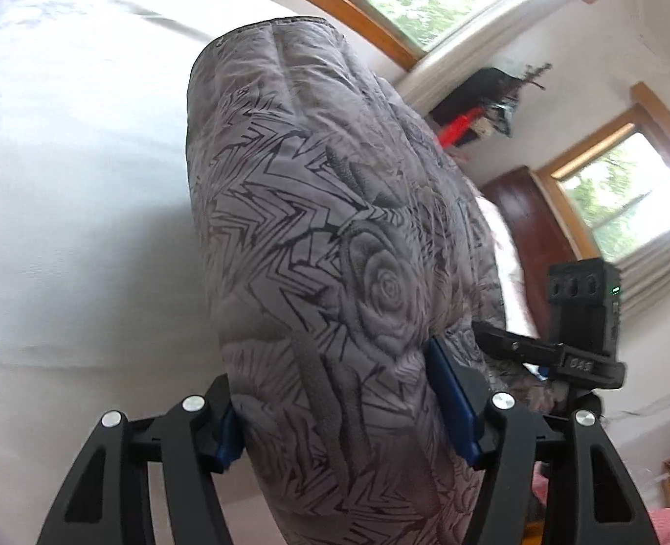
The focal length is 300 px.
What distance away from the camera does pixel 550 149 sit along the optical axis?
1964 millimetres

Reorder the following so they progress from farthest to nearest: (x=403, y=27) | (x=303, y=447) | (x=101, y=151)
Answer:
1. (x=403, y=27)
2. (x=101, y=151)
3. (x=303, y=447)

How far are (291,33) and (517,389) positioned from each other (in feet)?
0.772

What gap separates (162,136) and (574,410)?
372mm

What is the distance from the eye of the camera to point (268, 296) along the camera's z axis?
85 millimetres

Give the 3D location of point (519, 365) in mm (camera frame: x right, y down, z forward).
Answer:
(114, 58, 155)

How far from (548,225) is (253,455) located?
255.1 centimetres

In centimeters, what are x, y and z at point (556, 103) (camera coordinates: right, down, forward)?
(178.8, -138.7, 166.4)

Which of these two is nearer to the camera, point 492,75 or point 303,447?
point 303,447

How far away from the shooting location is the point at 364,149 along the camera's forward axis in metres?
0.105

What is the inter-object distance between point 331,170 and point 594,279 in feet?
0.610

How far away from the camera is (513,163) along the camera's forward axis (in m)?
2.182

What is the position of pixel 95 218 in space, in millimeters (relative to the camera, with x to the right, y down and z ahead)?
(-146, -33, 138)

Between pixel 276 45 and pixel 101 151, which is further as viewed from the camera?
pixel 101 151

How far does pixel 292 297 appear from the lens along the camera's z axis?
8.5 centimetres

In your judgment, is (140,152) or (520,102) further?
(520,102)

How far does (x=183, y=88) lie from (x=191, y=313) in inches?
9.49

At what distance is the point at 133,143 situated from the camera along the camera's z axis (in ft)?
0.583

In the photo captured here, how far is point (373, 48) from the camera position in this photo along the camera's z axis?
1539 millimetres

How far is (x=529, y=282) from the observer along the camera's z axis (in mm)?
1977

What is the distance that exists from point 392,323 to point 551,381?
0.140m

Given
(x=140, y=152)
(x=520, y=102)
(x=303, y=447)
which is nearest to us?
(x=303, y=447)

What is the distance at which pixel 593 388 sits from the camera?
0.128 m
